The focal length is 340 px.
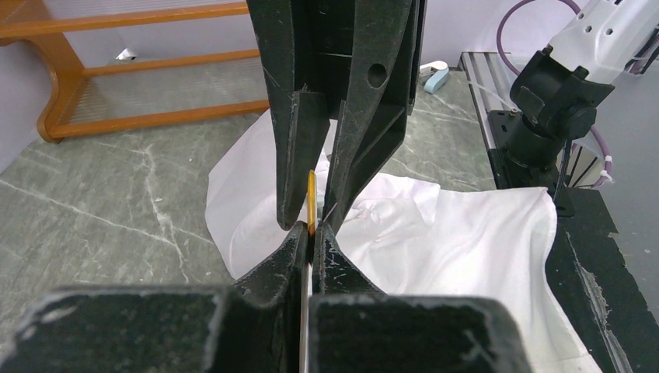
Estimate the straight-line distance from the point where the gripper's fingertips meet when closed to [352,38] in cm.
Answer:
9.0

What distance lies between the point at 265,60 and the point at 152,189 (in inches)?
14.90

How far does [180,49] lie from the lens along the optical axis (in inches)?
26.71

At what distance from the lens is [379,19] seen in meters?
0.13

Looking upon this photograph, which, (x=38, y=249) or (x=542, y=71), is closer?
(x=542, y=71)

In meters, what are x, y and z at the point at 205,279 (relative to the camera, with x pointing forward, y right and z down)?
(0.375, -0.138, 0.102)

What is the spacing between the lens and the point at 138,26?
65.9 centimetres

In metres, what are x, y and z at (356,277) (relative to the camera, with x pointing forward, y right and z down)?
(0.086, 0.007, 0.023)

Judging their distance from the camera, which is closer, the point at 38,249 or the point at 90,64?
the point at 38,249

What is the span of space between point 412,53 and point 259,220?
29.8 centimetres

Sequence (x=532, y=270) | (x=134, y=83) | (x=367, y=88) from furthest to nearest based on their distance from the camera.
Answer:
1. (x=134, y=83)
2. (x=532, y=270)
3. (x=367, y=88)

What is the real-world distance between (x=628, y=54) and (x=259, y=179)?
16.71 inches

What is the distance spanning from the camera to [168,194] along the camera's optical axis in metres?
0.45

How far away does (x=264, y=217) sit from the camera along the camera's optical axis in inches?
15.97

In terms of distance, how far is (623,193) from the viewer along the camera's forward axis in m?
0.43

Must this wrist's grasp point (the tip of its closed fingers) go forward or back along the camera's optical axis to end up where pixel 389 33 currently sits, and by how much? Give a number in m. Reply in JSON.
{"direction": "back", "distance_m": 0.022}

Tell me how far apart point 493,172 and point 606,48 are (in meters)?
0.19

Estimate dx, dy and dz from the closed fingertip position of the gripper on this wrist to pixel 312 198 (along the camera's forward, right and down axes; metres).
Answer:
(0.002, -0.001, -0.013)

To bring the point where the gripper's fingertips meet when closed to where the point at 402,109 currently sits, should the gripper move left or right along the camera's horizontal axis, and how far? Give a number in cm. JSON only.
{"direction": "right", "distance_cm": 4.5}

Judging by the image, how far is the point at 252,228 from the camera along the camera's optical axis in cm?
39.7

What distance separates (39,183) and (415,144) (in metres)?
0.55

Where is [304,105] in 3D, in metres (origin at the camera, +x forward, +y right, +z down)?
(0.160, -0.012, -0.040)

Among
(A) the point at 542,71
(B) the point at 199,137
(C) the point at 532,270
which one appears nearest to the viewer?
(C) the point at 532,270

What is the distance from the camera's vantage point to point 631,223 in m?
0.40

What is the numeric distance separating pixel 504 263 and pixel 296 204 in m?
0.28

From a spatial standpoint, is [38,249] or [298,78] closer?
[298,78]

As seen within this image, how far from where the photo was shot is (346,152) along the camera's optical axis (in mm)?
150
